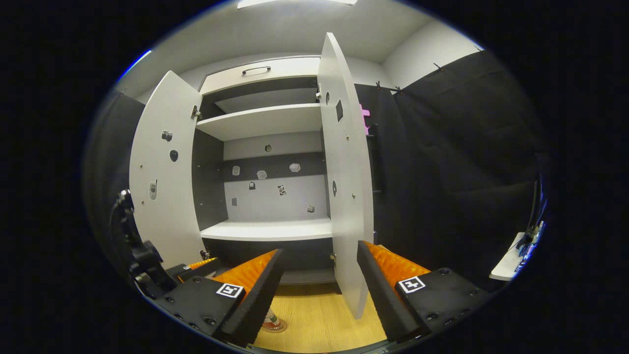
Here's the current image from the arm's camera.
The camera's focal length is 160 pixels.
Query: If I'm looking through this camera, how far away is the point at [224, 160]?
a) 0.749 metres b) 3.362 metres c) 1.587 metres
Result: a
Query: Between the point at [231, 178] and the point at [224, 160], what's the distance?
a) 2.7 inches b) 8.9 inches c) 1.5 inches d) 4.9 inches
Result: d
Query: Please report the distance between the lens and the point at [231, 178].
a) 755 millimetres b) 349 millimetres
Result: a
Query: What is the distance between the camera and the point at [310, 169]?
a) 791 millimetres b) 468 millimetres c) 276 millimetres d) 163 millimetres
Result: a
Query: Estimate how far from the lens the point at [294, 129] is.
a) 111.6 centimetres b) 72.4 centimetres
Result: b
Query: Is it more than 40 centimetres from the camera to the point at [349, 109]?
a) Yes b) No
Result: b
